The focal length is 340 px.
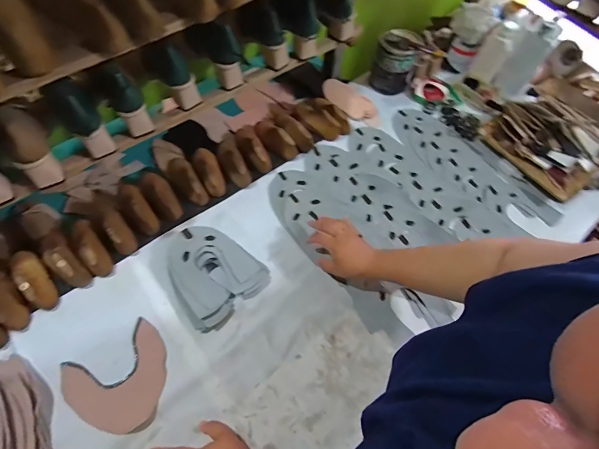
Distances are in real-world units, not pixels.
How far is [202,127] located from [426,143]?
0.639 m

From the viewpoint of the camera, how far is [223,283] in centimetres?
68.3

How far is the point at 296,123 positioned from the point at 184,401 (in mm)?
619

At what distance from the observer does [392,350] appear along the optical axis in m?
0.649

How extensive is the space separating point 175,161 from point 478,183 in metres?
0.731

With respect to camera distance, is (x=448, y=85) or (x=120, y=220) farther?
(x=448, y=85)

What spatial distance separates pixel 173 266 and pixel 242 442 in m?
0.330

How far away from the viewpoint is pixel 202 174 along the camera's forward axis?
76.6 cm

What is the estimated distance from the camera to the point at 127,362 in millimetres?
626

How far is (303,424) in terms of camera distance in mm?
591

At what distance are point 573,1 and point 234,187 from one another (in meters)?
1.105

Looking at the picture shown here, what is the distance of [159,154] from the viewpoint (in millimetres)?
996

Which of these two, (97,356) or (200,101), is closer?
(97,356)

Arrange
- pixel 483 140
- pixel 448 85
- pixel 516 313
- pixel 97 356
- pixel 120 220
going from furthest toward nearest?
pixel 448 85
pixel 483 140
pixel 120 220
pixel 97 356
pixel 516 313

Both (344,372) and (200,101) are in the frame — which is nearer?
(344,372)

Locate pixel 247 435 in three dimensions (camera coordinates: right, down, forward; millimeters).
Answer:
(-86, 353, 580)

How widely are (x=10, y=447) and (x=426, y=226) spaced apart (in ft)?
2.691

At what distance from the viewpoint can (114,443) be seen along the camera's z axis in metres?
0.565

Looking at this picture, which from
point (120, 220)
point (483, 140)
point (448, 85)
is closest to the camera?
point (120, 220)

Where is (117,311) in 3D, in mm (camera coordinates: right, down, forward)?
(-345, 165, 667)

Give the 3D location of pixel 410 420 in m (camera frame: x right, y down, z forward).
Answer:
(0.092, 0.162, 0.282)

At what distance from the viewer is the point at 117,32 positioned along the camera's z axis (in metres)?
0.531

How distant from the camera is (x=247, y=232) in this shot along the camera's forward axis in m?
0.751
